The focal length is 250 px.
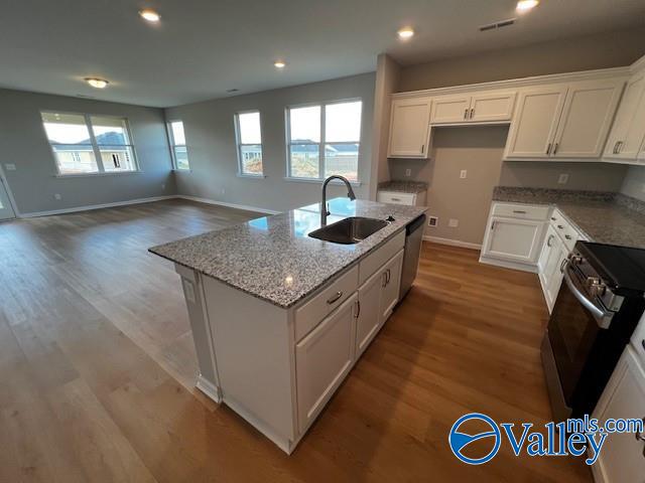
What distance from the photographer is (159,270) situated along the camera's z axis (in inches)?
126

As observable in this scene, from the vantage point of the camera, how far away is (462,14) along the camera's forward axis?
2.35 metres

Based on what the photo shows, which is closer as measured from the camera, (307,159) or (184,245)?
(184,245)

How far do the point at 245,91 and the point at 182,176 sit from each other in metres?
3.78

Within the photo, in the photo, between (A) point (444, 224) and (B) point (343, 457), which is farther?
(A) point (444, 224)

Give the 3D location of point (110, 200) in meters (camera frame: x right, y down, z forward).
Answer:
(-5.70, -1.10, 6.80)

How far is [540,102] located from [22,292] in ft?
19.7

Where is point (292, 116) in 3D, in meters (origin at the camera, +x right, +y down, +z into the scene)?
(-0.60, -2.55, 5.14)

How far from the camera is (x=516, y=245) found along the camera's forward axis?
3.11m

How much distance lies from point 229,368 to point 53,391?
1238 millimetres

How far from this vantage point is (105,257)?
3623 mm

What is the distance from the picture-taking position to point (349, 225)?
6.98 ft

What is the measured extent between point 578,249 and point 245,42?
145 inches

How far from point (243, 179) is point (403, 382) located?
5840 millimetres

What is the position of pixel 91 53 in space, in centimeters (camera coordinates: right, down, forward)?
(-296, -241, 324)

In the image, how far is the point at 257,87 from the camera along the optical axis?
5.00m

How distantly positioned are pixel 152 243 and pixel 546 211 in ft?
18.1

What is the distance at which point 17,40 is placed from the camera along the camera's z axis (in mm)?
2799

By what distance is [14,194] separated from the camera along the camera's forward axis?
5391 mm

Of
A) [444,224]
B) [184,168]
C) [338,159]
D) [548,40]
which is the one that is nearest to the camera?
[548,40]

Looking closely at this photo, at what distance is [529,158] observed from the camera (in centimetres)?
303

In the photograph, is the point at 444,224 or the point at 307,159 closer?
the point at 444,224

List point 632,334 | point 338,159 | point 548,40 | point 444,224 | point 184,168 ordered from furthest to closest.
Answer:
point 184,168 → point 338,159 → point 444,224 → point 548,40 → point 632,334
